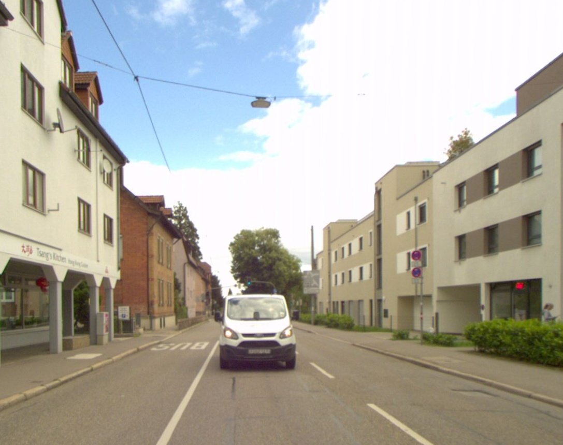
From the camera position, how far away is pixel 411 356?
15775 millimetres

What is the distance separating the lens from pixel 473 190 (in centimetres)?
2577

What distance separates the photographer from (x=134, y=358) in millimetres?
15596

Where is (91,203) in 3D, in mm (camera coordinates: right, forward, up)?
(-8061, 19562, 746)

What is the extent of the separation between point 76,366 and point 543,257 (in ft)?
58.2

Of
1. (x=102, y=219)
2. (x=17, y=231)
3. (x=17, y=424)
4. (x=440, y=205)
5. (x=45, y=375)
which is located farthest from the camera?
(x=440, y=205)

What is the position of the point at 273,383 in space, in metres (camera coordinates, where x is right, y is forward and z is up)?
(-0.22, 10.24, -3.64)

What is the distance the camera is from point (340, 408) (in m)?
7.68

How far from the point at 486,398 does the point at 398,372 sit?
392 centimetres

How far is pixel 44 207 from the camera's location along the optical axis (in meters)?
14.8

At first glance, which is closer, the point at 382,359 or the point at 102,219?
the point at 382,359

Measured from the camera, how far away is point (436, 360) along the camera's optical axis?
14.7 meters

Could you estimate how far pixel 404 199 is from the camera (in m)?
35.9

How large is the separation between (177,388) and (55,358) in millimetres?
7506

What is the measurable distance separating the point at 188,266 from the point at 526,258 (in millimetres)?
42241

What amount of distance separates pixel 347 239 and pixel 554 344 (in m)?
41.2

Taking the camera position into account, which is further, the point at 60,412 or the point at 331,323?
the point at 331,323

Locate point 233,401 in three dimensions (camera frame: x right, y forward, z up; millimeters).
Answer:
(-912, 8283, -3305)

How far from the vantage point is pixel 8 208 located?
12.2 meters

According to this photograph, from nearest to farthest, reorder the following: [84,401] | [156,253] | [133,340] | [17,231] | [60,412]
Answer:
[60,412] < [84,401] < [17,231] < [133,340] < [156,253]

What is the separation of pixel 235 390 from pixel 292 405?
181 cm

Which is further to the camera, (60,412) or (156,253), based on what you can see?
(156,253)

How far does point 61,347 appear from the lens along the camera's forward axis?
15308 mm
